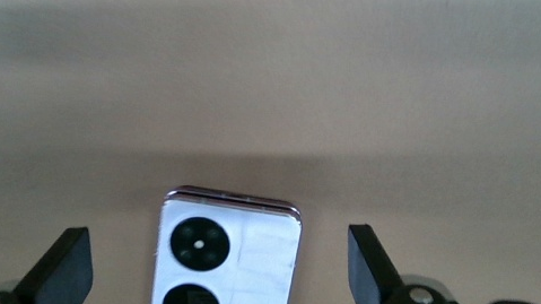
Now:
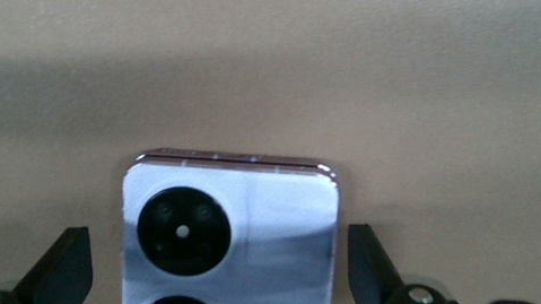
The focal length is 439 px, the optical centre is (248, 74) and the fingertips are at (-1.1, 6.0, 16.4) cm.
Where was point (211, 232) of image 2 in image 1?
[217, 245]
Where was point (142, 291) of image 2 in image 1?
[169, 278]
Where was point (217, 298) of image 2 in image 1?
[217, 286]
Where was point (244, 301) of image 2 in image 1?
[234, 289]
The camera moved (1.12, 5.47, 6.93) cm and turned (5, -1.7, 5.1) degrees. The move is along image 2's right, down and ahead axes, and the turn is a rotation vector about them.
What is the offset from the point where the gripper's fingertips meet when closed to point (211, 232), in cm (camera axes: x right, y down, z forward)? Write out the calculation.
In image 1: (217, 245)
Lens distortion: small
Corrected for the turn = (217, 245) rotated by (-5, 1.7, -5.1) degrees = (247, 292)
Shift in y = 292 - 232 = 60 px
Pixels from centre = 292 - 74 = 218 px
Depth = (focal length * move down - pixels from centre * move ahead) / shift = (439 * 5.47 - 218 * 6.93) / 60 = (2401.33 - 1510.74) / 60 = 890.59 / 60 = 14.8 cm
Right of the camera = (x - centre x) * depth / focal length = (211 - 248) * 14.8 / 439 = -1.2 cm
Down from the camera = (y - centre y) * depth / focal length = (232 - 74) * 14.8 / 439 = 5.3 cm
From the fingertips = (right, down, depth) - fingertips = (-1.2, 5.3, 14.8) - (-1.1, 6.0, 16.4) = (-0.1, -0.7, -1.6) cm
Would closing now pinch that exact spot? yes
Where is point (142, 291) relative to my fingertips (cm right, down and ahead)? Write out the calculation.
In image 1: (169, 278)
Lens distortion: small
Corrected for the turn = (169, 278) rotated by (-5, 1.7, -5.1) degrees = (200, 332)
Shift in x = 200 - 142 = 58 px
Pixels from centre = 200 - 248 = -48 px
Depth = (focal length * move right - pixels from centre * move ahead) / shift = (439 * 1.12 - (-48) * 6.93) / 58 = (491.68 - (-332.64)) / 58 = 824.32 / 58 = 14.2 cm
Right of the camera = (x - centre x) * depth / focal length = (142 - 248) * 14.2 / 439 = -3.4 cm
Down from the camera = (y - centre y) * depth / focal length = (291 - 74) * 14.2 / 439 = 7.0 cm
From the fingertips = (right, down, depth) - fingertips = (-3.4, 7.0, 14.2) - (-1.1, 6.0, 16.4) = (-2.3, 1.0, -2.2) cm
Would closing now pinch that exact spot? maybe
